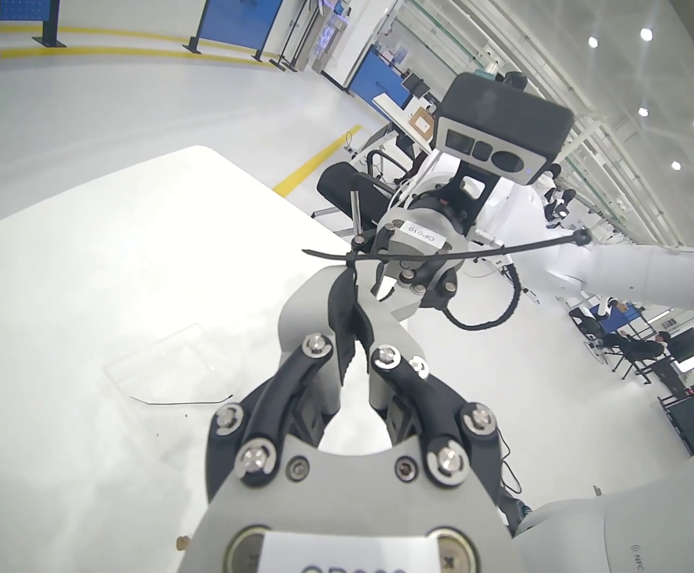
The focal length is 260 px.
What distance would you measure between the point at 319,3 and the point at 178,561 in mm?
5406

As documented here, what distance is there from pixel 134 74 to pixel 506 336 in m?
3.989

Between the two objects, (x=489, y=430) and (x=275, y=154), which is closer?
(x=489, y=430)

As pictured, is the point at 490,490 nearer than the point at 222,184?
Yes

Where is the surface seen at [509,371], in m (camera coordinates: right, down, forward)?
(1.484, 0.809, 2.416)

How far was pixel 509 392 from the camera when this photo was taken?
221.7cm

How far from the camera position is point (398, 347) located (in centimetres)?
9.1

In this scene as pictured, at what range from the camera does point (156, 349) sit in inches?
10.92

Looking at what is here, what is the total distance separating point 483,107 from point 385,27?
6166mm

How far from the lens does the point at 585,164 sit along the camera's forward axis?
4423mm

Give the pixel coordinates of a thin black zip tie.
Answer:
(488, 250)

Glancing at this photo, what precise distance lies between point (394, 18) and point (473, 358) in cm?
565.5

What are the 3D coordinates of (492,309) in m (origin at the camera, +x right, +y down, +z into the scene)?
(1.625, 0.259, 2.991)

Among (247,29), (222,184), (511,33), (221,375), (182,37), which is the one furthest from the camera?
(511,33)

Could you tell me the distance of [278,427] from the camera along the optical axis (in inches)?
2.53

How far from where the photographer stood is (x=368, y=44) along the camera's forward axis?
171.41 inches

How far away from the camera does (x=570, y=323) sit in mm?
4177

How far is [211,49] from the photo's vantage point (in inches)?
105.63
